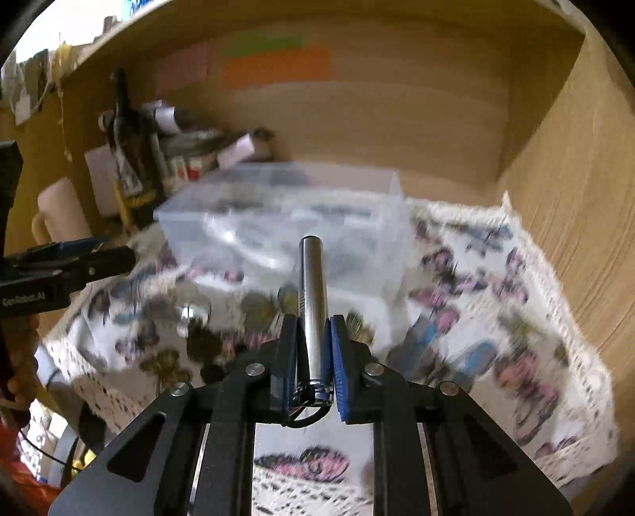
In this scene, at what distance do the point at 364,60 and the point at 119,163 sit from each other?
1.377 ft

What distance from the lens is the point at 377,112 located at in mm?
336

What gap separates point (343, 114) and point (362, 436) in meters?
0.426

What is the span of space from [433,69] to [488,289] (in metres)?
0.340

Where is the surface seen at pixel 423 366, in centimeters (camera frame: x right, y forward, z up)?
(8.6, 16.3, -8.0)

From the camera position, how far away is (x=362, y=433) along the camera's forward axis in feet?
0.417

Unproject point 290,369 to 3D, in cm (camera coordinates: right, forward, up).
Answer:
(-0.7, 8.0, -3.7)

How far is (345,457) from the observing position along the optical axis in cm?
11.4

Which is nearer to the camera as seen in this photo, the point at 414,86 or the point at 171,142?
the point at 414,86

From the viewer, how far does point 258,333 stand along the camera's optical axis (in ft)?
0.638

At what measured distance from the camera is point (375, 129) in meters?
0.357

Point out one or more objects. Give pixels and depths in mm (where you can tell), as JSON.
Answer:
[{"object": "polished silver metal cylinder", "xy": [313, 313], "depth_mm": 114}, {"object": "clear plastic box", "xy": [286, 206]}]

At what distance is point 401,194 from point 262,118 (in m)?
0.305

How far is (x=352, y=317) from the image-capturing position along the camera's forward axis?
0.204 meters

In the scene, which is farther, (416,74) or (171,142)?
(171,142)

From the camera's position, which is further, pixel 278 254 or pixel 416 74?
pixel 416 74

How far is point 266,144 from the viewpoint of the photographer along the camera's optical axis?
1.340ft

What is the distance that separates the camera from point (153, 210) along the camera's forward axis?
0.343 metres
